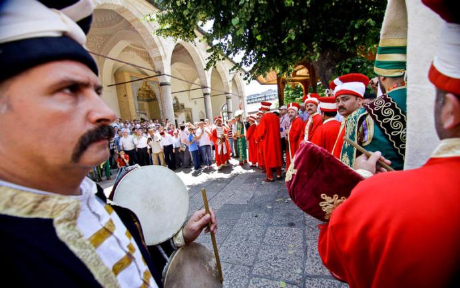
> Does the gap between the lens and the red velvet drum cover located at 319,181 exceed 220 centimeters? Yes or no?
No
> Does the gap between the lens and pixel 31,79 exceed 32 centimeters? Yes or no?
Yes
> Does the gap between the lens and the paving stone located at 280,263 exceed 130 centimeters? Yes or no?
Yes
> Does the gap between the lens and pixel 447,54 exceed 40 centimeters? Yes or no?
Yes
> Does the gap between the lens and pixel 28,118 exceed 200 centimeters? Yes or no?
No
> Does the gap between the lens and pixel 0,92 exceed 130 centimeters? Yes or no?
No
